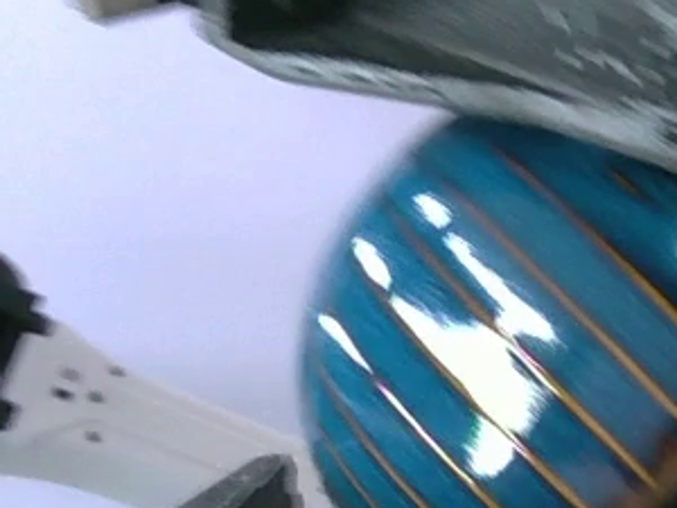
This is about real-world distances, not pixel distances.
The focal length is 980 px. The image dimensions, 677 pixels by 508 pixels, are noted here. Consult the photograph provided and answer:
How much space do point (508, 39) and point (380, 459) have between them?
0.049 metres

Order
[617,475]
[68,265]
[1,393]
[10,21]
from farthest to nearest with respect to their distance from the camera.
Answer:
[68,265] → [10,21] → [1,393] → [617,475]

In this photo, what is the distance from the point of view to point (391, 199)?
0.381 feet

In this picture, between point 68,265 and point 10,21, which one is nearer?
point 10,21

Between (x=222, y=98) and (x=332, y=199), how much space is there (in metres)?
0.110

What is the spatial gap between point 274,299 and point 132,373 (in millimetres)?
335

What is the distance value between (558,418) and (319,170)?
0.686m

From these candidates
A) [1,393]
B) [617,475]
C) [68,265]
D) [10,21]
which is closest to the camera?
[617,475]

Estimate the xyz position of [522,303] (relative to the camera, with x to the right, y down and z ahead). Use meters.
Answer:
(0.019, 0.005, 0.101)

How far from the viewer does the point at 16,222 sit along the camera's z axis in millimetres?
787

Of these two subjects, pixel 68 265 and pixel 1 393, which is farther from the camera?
pixel 68 265

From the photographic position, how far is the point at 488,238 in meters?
0.105

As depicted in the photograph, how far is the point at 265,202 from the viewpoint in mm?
784

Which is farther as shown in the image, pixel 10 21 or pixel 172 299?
pixel 172 299

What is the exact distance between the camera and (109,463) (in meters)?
0.464

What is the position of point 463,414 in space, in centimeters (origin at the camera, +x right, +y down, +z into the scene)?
(1.3, 1.7, 10.3)

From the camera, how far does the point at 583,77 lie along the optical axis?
0.324 ft

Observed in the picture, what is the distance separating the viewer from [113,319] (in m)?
0.813

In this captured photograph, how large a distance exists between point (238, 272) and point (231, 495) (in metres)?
0.682

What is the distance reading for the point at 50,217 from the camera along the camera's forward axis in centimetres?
78.6

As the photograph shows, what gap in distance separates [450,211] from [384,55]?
2.4 centimetres

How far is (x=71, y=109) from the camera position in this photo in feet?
2.502

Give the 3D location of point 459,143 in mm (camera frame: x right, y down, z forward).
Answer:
(14, -13, 114)
